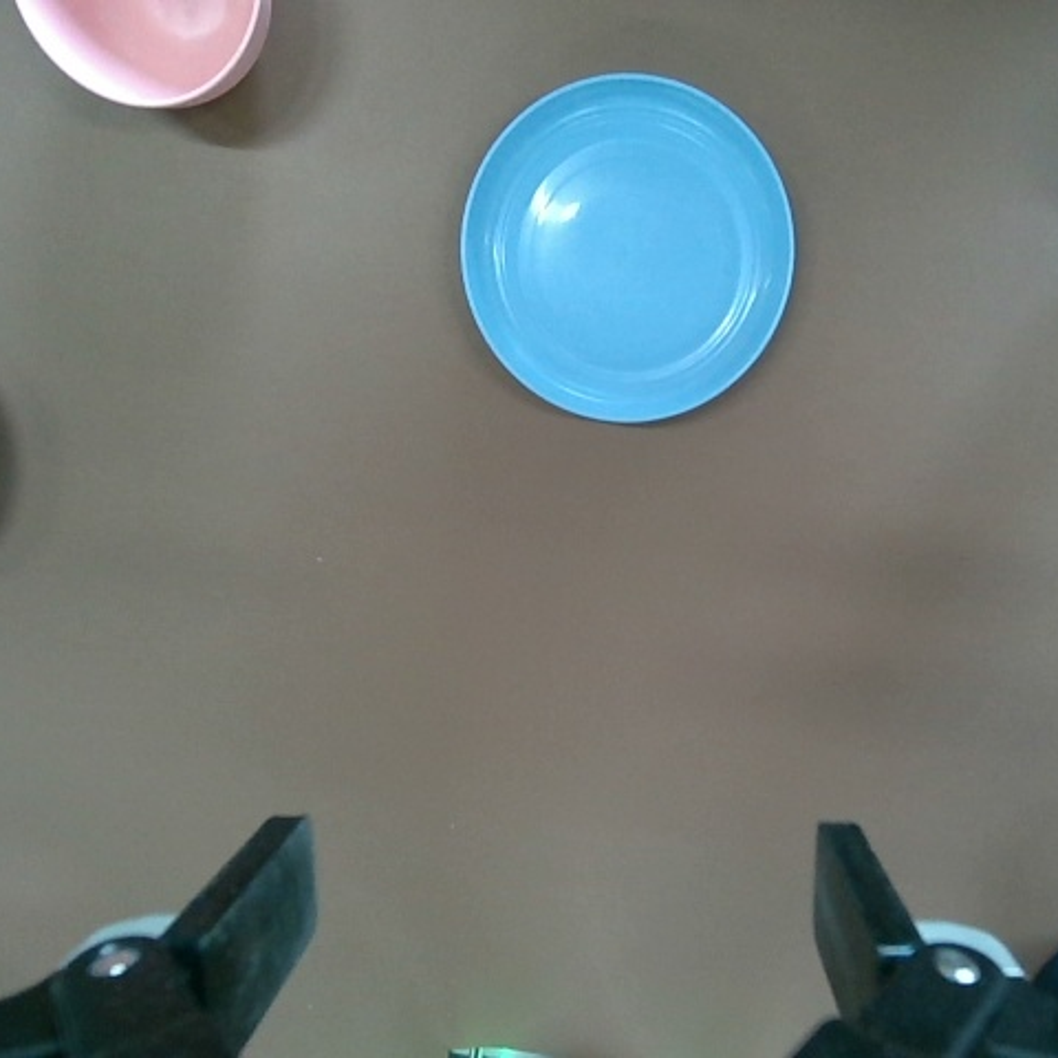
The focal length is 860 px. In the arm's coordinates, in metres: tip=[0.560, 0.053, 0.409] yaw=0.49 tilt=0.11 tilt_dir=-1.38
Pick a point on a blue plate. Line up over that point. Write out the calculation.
Blue plate: at (627, 225)
Going straight down, the gripper lands at: (625, 488)
Offset right in the picture ≈ 0.003 m
Offset up in the picture ≈ 0.164 m
Picture right, in the arm's axes = (cos(yaw), sin(yaw)) = (cos(0.49), sin(0.49)) = (0.882, 0.471)
Picture up, in the arm's axes = (-sin(yaw), cos(yaw)) = (-0.471, 0.882)
Move = offset right · picture right + offset up · picture up = 0.003 · (0.882, 0.471) + 0.164 · (-0.471, 0.882) = (-0.075, 0.146) m
Goal = tip + move = (0.560, 0.053) + (-0.075, 0.146) = (0.485, 0.199) m
Length of the move = √((-0.075)² + 0.146²) = 0.164 m
Lined up already (within 0.02 m)? 0.164 ≥ 0.02, so no
